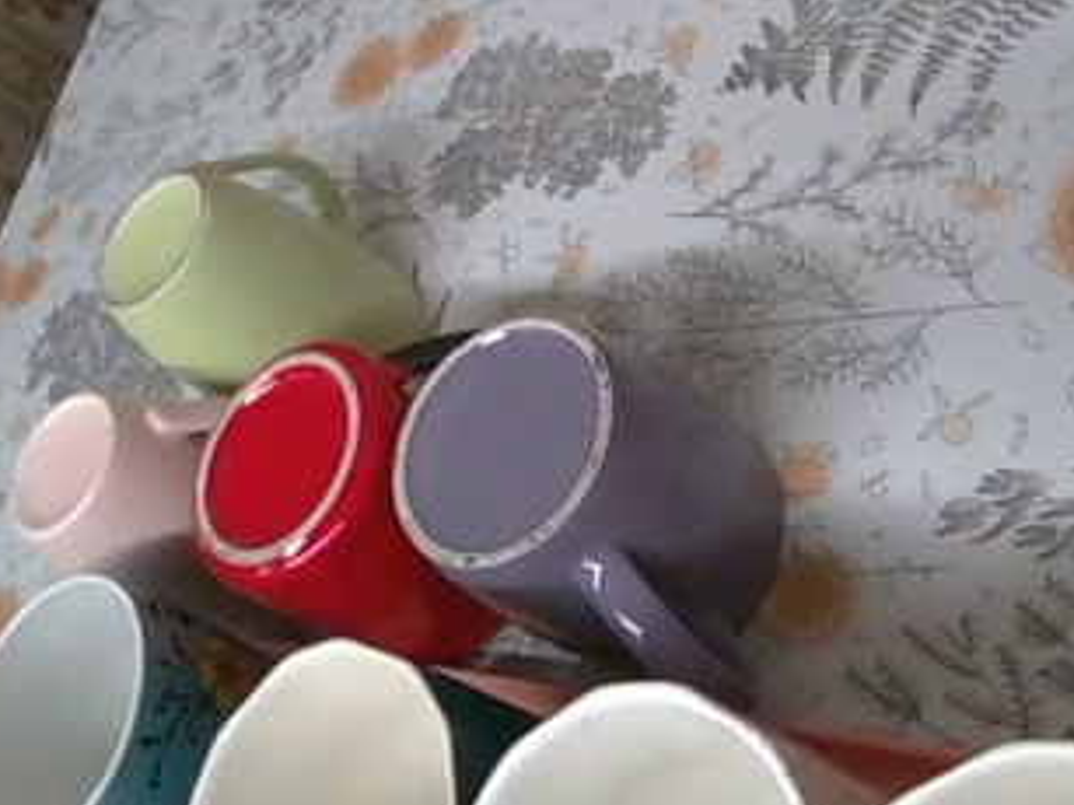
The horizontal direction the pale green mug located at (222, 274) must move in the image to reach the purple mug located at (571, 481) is right.
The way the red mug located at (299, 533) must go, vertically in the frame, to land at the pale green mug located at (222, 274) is up.
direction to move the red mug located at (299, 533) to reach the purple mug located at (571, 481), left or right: right
